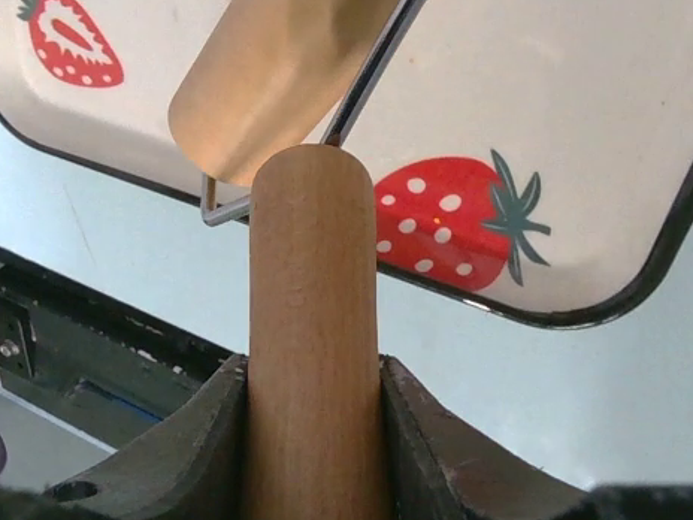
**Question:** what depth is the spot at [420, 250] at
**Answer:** 294mm

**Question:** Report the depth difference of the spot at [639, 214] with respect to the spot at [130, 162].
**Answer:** -93mm

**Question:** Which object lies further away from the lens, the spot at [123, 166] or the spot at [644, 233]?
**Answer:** the spot at [123, 166]

